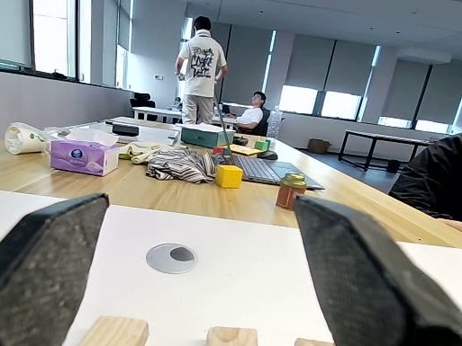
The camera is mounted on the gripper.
Tell me if the purple tissue box is wider than 4 cm. Format: JSON

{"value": true}

